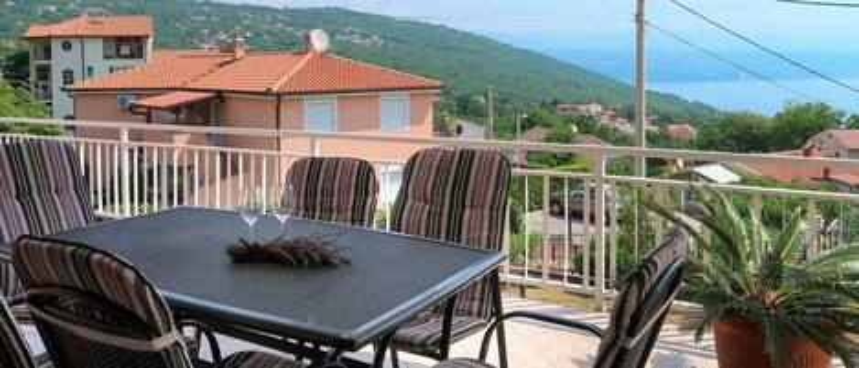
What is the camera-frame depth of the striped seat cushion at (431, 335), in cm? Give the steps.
Edges: (397, 349), (479, 317)
Real size across the view ≈ 28.9 cm
Apparent size = sqrt((479 - 397)^2 + (349 - 317)^2) = 88 px
Focal length ≈ 820 px
Distance from the camera = focal length * real size / apparent size = 820 * 28.9 / 88 = 269.3 cm
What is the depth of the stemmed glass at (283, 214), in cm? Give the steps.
Edges: (293, 192), (276, 238)
Real size across the view ≈ 17.6 cm
Apparent size = sqrt((293 - 276)^2 + (238 - 192)^2) = 49 px
Distance from the camera = focal length * real size / apparent size = 820 * 17.6 / 49 = 294.5 cm
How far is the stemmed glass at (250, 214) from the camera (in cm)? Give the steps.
Edges: (248, 187), (251, 236)
Real size across the view ≈ 16.4 cm
Apparent size = sqrt((251 - 248)^2 + (236 - 187)^2) = 49 px
Distance from the camera = focal length * real size / apparent size = 820 * 16.4 / 49 = 274.4 cm
